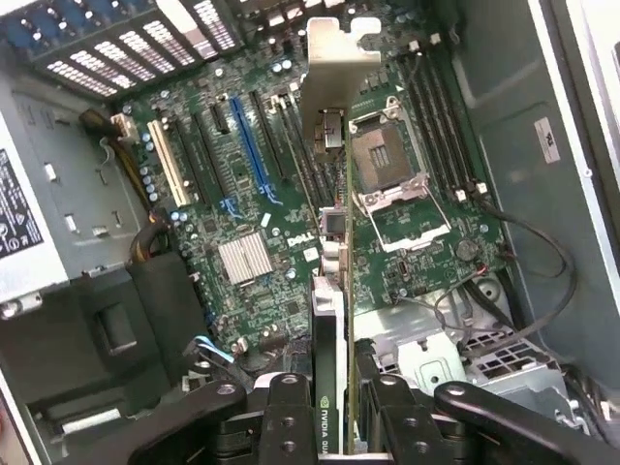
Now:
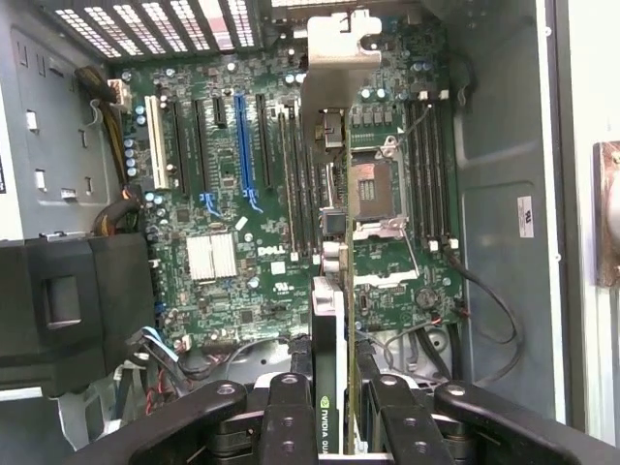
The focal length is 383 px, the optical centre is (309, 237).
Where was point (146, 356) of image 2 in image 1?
[207, 364]
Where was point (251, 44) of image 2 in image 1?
[232, 44]
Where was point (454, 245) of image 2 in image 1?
[483, 189]
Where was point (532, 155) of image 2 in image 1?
[537, 74]
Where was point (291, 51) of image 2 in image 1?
[271, 40]
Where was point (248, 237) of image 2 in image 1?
[275, 232]
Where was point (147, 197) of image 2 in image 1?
[173, 216]
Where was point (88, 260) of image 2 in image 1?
[130, 286]
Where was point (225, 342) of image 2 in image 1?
[278, 336]
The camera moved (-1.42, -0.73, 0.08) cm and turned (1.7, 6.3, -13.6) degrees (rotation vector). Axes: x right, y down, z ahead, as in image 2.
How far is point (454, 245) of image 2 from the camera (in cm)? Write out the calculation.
In image 1: (483, 189)
Lens distortion: small
Corrected for the turn = (483, 189) rotated by (-1.7, -6.3, 13.6) degrees = (439, 238)
Disparity in x = 439 - 454 = -15 px
Pixels from centre = 439 - 309 = 130 px
Depth = (focal length × move right - pixels from centre × move ahead) / disparity = (383 × (-1.42) - 130 × 0.08) / (-15) = (-543.86 - 10.4) / (-15) = -554.26 / (-15) = 37.0 cm
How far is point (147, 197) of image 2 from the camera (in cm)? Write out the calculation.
In image 1: (173, 216)
Lens distortion: small
Corrected for the turn = (173, 216) rotated by (-1.7, -6.3, 13.6) degrees = (132, 189)
Disparity in x = 132 - 147 = -15 px
Pixels from centre = 132 - 309 = -177 px
Depth = (focal length × move right - pixels from centre × move ahead) / disparity = (383 × (-1.42) - (-177) × 0.08) / (-15) = (-543.86 - (-14.16)) / (-15) = -529.7 / (-15) = 35.3 cm
